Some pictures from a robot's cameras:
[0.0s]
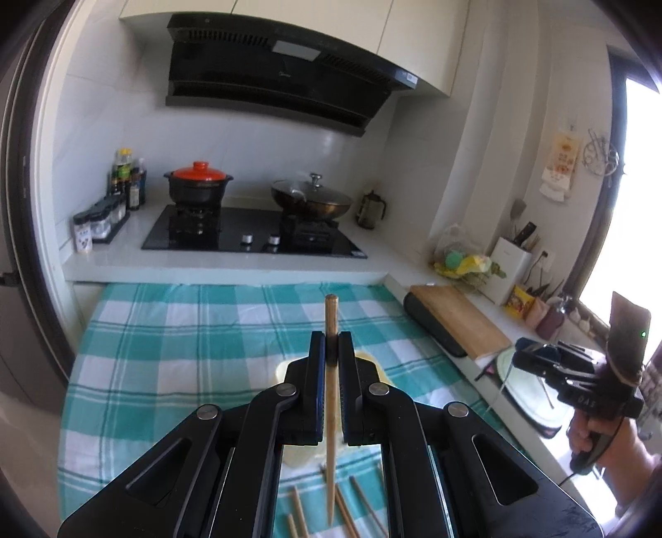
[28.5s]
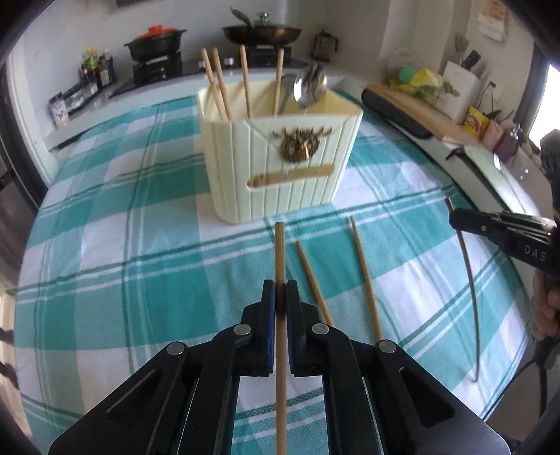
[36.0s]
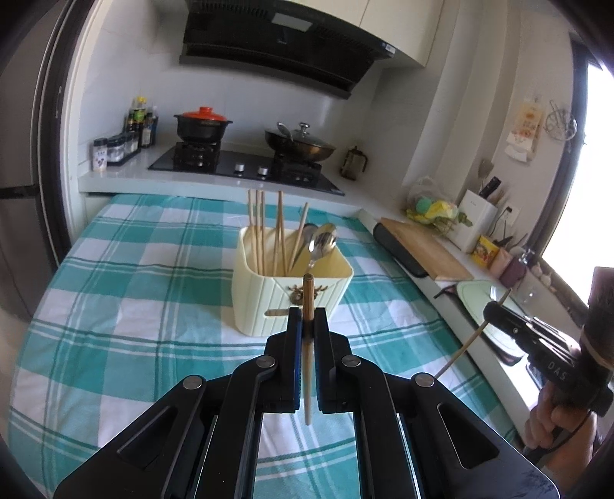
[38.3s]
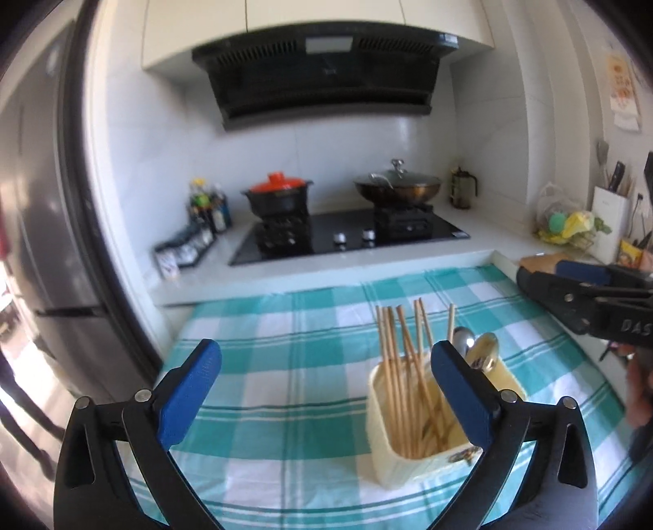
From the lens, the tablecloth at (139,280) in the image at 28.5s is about 0.188 metres away.
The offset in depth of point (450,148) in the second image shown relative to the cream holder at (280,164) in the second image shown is 0.137 metres.
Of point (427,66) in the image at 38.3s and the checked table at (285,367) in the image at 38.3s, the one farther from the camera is point (427,66) in the image at 38.3s.
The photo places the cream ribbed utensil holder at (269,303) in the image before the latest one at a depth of 0.309 metres.
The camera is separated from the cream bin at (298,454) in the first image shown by 0.274 metres.
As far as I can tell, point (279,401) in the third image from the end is 0.096 metres from the camera.
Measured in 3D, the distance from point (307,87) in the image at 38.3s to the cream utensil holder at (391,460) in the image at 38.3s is 1.046 metres.
